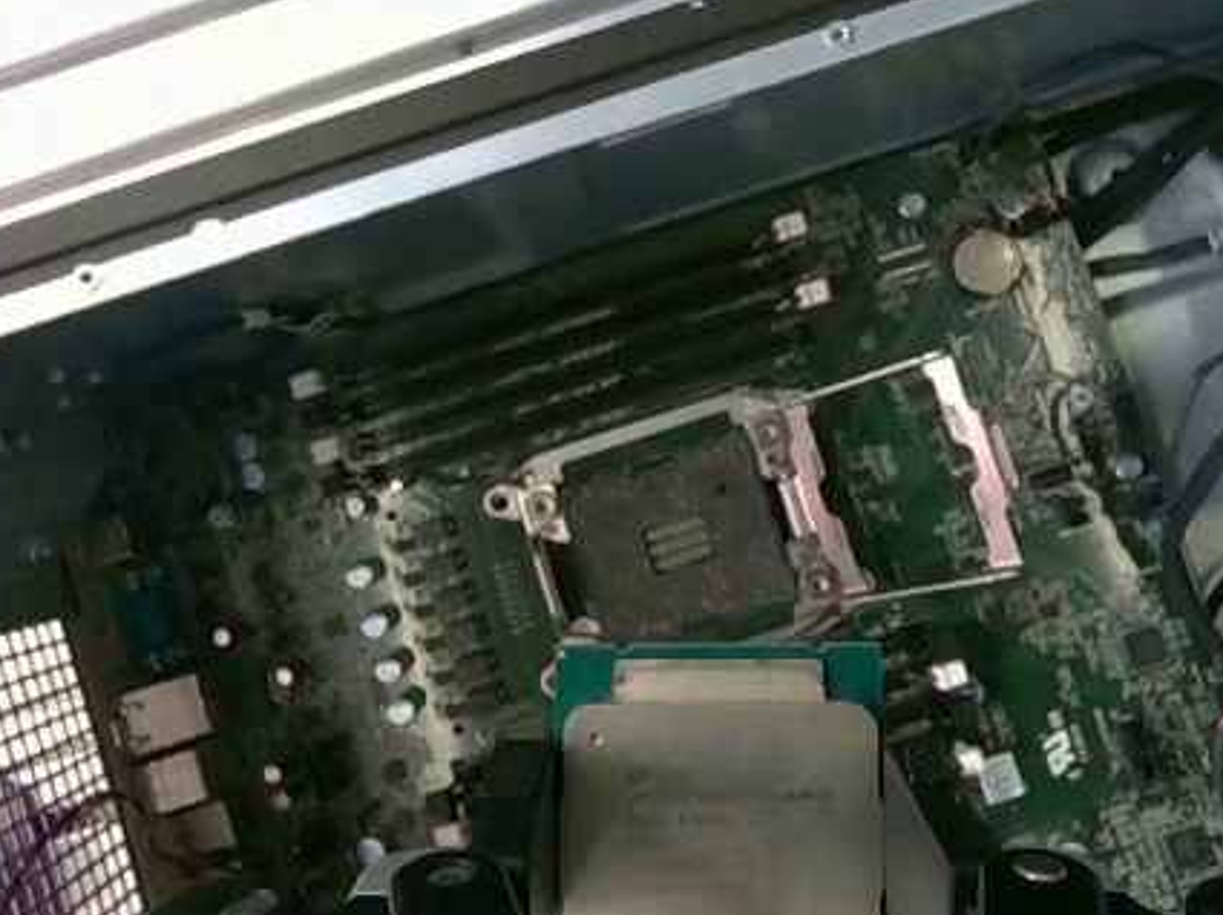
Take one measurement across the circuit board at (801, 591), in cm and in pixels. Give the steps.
Real span ~ 28.3 cm
Edges: (200, 745), (1151, 502)
Span in pixels = sqrt((1151 - 200)**2 + (745 - 502)**2) = 982 px
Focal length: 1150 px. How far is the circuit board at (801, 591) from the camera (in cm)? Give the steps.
Distance from the camera = focal length * real span / span in pixels = 1150 * 28.3 / 982 = 33.1 cm
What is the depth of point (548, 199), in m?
0.28
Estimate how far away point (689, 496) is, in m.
0.34
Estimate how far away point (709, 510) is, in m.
0.34
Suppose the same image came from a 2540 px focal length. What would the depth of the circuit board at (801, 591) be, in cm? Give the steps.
Distance from the camera = focal length * real span / span in pixels = 2540 * 28.3 / 982 = 73.2 cm
